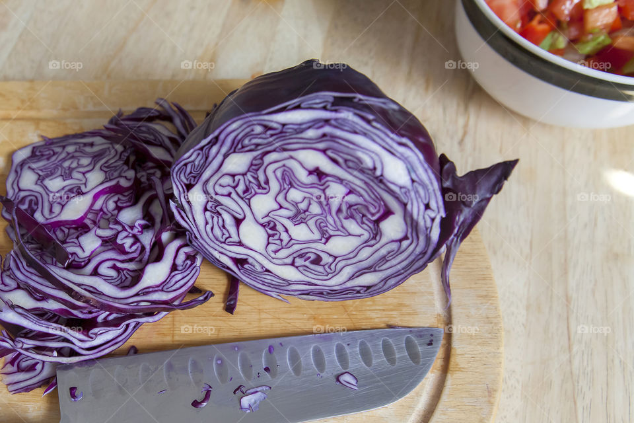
**Less than 80 centimeters from the camera: is that where the red cabbage half located at column 322, row 187 is?**
yes

**Could you figure out which of point column 308, row 338 and point column 593, row 144 is farther away?**
point column 593, row 144

**What's the distance to point column 315, row 317 from the camera position?**
approximately 40.7 centimeters

**The red cabbage half located at column 322, row 187 and point column 593, row 144: distance?**
approximately 20.1 centimeters

